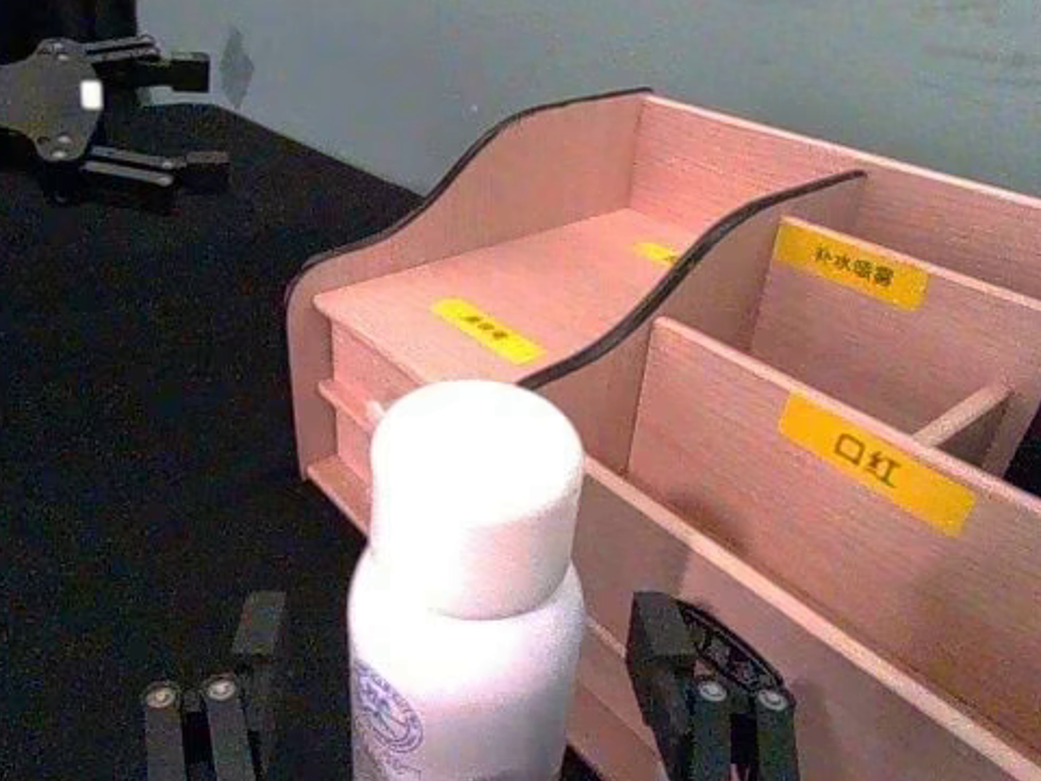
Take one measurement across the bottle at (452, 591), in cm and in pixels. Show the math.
Physical size ~ 4.1 cm
Edges: (349, 593), (579, 590)
Size in pixels = sqrt((579 - 349)**2 + (593 - 590)**2) = 230 px
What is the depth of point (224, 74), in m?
0.849
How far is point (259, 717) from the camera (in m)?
0.135
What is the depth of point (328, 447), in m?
0.353
